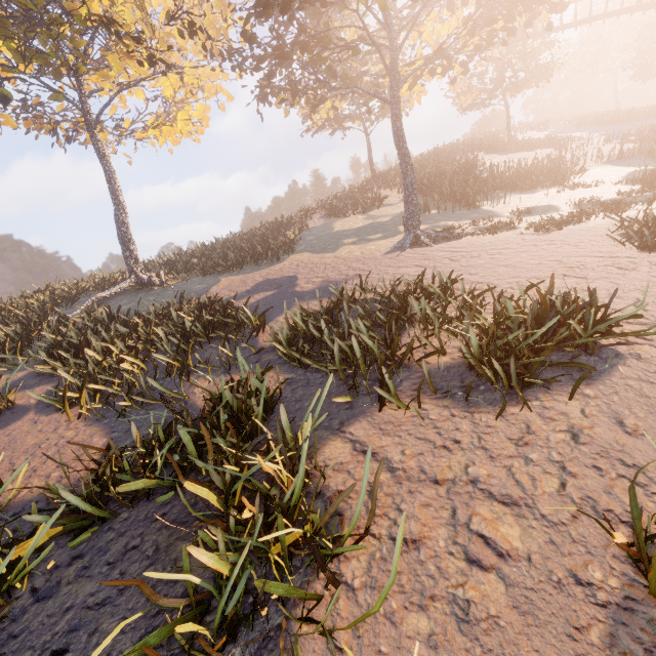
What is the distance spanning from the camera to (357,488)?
12.9 ft

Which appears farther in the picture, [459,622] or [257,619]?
[257,619]

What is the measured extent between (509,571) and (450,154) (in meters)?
38.9

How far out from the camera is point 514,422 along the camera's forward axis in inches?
175

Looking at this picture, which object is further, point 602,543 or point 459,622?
point 602,543

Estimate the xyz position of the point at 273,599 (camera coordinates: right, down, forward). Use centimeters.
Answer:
(-50, 249, 302)

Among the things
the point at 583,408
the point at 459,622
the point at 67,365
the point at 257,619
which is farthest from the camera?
the point at 67,365

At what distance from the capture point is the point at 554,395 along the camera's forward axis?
4.81 m

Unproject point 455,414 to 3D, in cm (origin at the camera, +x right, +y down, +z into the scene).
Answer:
(186, 126, 477)

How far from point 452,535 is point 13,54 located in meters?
20.2

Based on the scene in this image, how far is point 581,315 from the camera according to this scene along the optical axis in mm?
5543

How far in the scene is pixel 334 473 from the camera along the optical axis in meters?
4.21

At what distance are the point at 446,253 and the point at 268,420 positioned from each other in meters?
11.0

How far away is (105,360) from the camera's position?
8.87m

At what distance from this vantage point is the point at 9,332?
464 inches

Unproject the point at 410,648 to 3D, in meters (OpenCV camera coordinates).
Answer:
(0.65, 2.53, 2.60)

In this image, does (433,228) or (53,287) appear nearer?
(433,228)

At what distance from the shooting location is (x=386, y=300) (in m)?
9.38

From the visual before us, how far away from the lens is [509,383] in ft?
16.7

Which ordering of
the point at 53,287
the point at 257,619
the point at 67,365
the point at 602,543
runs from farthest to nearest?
the point at 53,287
the point at 67,365
the point at 602,543
the point at 257,619

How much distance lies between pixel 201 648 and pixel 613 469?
179 inches

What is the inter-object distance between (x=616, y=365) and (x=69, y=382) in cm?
1197

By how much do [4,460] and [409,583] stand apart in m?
7.23
